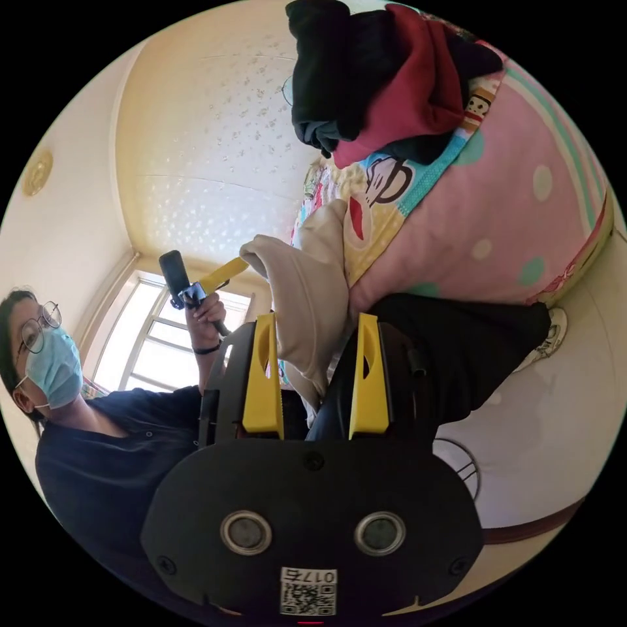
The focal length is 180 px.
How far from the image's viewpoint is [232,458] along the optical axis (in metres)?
0.043

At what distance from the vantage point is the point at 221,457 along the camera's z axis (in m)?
0.043

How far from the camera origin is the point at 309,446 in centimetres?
4.8

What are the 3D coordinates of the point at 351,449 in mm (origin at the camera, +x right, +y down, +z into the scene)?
(12, 39, 47)

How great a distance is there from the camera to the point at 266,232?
2.070 meters

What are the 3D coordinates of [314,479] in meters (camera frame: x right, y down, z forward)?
(0.000, 0.045, 0.040)

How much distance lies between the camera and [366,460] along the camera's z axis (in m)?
0.044

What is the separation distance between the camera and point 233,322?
2.602m

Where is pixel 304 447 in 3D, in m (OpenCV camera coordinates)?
(-0.003, 0.038, 0.048)

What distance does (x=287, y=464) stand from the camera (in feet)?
0.142

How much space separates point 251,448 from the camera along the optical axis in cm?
4.6

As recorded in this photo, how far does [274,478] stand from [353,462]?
0.024 m

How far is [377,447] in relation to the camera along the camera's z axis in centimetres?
4.7
